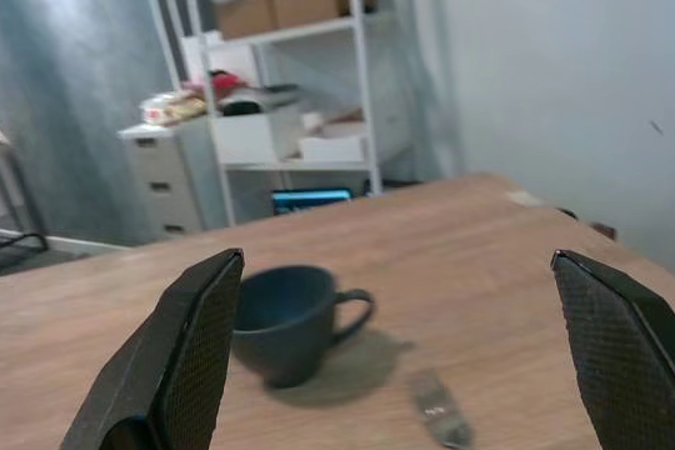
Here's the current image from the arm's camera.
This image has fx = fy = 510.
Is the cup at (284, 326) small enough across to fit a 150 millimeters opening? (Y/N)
Y
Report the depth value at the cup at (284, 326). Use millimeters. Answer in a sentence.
The camera is separated from the cup at (284, 326) by 329 millimeters.
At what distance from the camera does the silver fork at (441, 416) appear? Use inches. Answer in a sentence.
The silver fork at (441, 416) lies at roughly 12.3 inches from the camera.
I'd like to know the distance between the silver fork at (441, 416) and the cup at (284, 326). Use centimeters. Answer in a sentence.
Taking depth into account, the silver fork at (441, 416) and the cup at (284, 326) are 11.4 centimeters apart.
